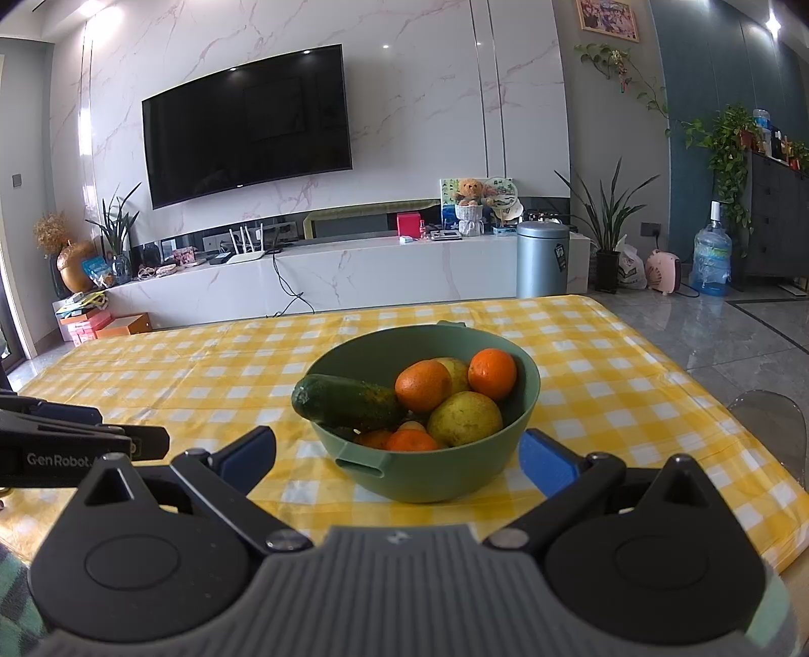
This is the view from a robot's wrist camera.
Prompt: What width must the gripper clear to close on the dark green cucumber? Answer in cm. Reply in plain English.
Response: The breadth of the dark green cucumber is about 3.5 centimetres.

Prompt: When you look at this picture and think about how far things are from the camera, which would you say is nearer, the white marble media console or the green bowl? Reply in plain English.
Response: Of the white marble media console and the green bowl, the one in front from the camera's view is the green bowl.

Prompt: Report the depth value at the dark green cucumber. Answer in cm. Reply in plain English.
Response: The estimated depth of the dark green cucumber from the camera is 24.0 centimetres.

